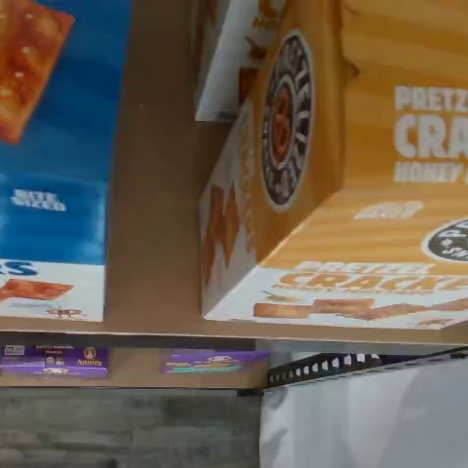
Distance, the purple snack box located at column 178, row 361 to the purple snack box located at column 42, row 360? ~19.4 cm.
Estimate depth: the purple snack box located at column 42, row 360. ~77.0 cm.
